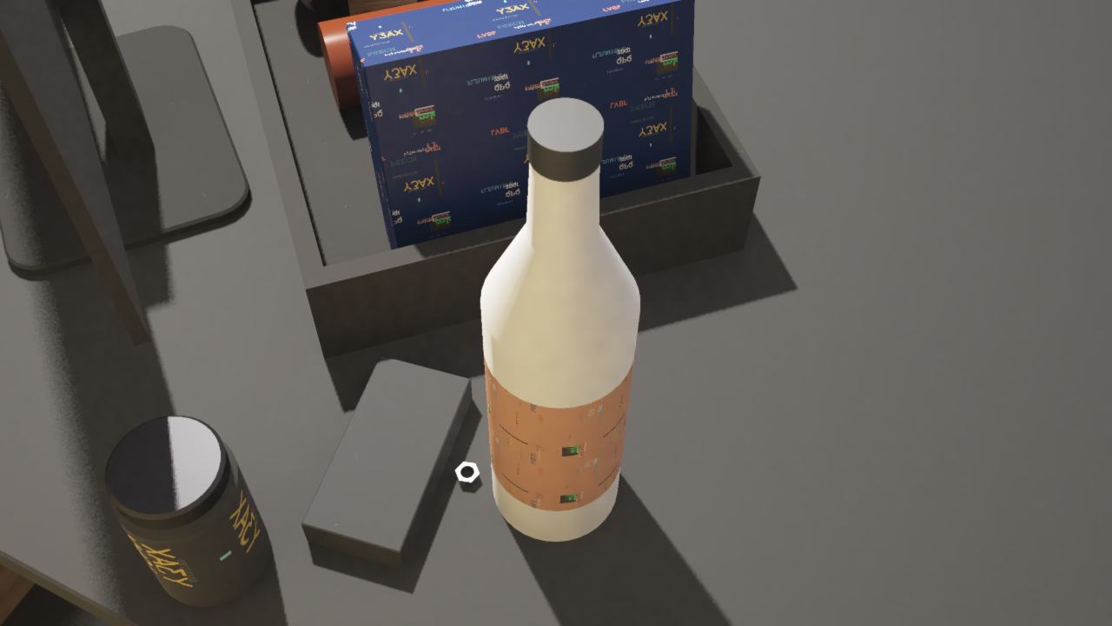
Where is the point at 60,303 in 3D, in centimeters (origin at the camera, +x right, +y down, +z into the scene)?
(-33.4, -0.7, 76.1)

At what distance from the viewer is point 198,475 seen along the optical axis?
0.561m

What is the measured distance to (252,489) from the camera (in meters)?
0.681

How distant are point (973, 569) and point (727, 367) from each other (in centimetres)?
19.1

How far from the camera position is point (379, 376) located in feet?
2.301

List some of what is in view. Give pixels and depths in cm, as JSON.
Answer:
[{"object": "bottle", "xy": [559, 339], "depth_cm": 50.6}, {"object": "nut", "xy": [467, 468], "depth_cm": 68.7}]

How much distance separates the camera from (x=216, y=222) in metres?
0.801

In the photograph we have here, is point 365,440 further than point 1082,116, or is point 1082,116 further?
point 1082,116

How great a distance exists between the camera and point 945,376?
0.736m

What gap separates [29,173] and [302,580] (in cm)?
38.6

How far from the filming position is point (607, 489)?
0.639 meters

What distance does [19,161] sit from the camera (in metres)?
0.824

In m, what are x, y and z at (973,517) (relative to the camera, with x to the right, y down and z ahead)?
(0.250, 0.123, 0.677)

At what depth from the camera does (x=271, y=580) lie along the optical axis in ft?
2.123

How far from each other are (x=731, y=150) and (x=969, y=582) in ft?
1.005

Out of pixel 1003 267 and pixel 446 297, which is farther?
pixel 1003 267

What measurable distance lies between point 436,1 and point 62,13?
263mm
